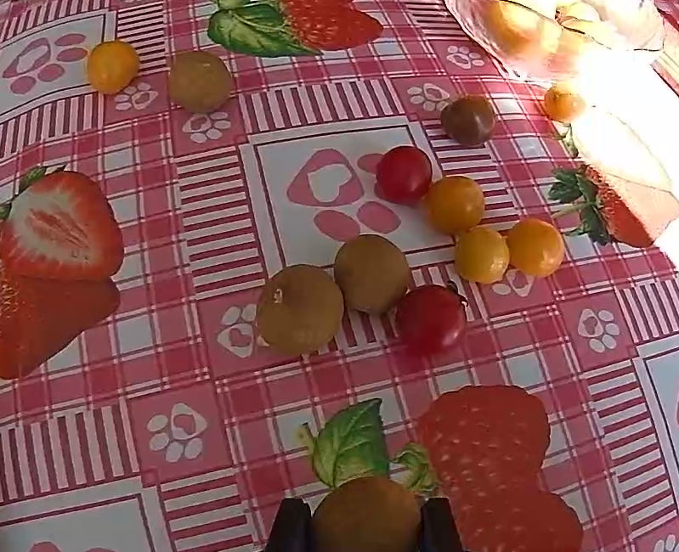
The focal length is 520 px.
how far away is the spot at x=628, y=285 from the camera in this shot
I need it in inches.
7.6
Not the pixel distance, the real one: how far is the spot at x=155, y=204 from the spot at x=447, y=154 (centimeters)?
11.7
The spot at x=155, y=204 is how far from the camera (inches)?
7.4
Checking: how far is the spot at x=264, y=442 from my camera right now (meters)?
0.153
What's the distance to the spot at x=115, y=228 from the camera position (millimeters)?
182
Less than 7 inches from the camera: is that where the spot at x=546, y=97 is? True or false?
false
